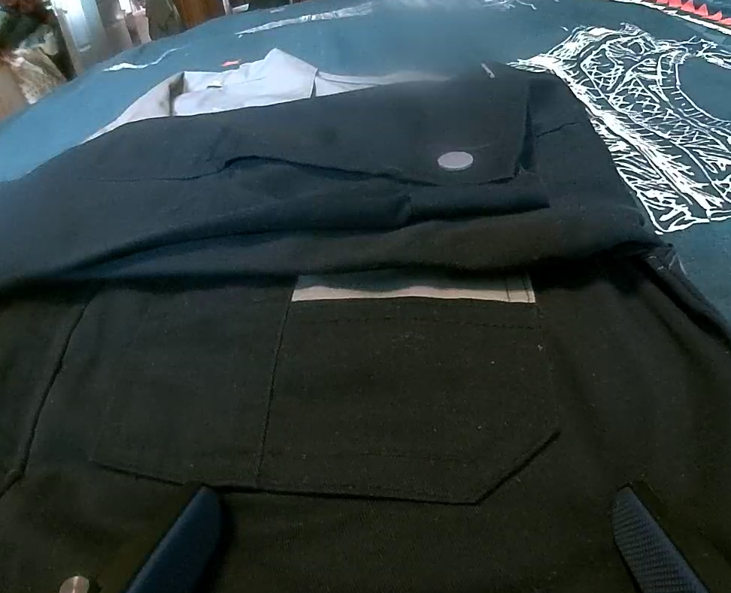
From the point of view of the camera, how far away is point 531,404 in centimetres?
10.6

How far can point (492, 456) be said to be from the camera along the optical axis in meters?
0.10

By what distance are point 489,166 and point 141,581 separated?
16.3 cm

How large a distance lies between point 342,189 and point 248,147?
0.06 meters

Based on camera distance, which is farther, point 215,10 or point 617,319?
point 215,10

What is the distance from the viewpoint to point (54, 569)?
0.09 meters

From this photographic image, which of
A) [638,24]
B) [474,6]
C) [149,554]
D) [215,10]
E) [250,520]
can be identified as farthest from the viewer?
[215,10]

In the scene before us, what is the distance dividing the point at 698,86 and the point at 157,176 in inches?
13.14

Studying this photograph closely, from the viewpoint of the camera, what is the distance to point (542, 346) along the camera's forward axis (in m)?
0.12

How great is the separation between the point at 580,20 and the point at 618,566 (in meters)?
0.50

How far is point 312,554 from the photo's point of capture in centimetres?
9.0

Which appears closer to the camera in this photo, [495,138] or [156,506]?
[156,506]

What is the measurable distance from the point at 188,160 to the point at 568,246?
168 mm

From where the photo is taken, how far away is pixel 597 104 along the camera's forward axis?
251mm

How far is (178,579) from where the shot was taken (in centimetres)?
7.6

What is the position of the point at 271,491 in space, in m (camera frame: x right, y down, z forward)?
(-0.024, 0.046, 0.103)

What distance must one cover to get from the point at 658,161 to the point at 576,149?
4.5 cm

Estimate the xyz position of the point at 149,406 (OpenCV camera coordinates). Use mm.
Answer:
(-65, 31, 124)

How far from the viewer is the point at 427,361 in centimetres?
12.1

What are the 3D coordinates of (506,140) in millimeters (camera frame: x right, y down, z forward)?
(55, -65, 174)

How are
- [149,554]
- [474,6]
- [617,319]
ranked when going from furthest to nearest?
[474,6], [617,319], [149,554]

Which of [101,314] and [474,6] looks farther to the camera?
[474,6]

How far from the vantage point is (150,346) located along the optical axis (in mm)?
139
